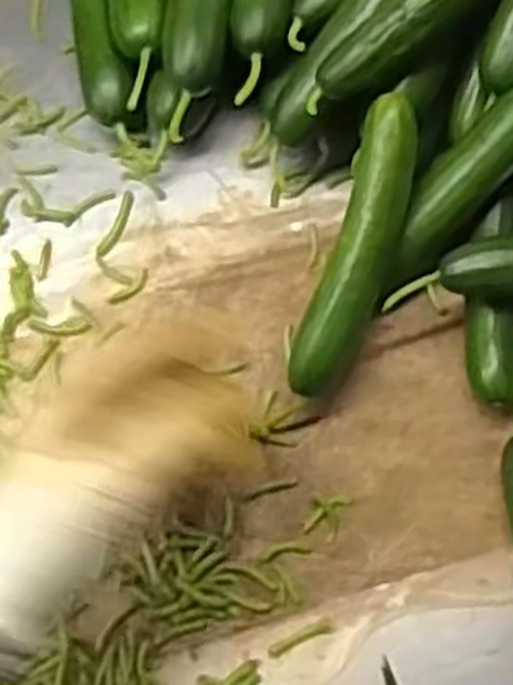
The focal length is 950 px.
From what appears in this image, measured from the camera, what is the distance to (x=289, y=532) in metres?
0.459

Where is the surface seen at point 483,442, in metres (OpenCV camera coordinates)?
(0.114, 0.050, 0.468)

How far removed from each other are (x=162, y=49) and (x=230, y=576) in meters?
0.263

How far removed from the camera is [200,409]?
38.0 centimetres

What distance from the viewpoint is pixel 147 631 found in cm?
44.8

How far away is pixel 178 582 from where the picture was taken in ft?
1.469

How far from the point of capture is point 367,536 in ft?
1.500

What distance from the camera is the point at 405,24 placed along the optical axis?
17.16 inches

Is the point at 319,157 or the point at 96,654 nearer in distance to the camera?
the point at 96,654

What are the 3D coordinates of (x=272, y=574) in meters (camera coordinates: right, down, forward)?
(0.008, 0.109, 0.453)

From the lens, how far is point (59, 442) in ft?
1.172

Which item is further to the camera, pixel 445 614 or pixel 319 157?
pixel 319 157

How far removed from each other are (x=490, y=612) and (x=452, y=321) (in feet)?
0.476

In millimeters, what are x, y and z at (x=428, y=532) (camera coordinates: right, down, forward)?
(84, 92, 457)

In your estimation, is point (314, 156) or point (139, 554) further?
point (314, 156)

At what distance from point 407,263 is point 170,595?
7.65 inches

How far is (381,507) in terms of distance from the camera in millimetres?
461

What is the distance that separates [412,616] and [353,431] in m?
0.092

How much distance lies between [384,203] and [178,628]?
22.0cm

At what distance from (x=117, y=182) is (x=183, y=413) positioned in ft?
0.639

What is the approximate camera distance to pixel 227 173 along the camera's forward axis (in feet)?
1.714
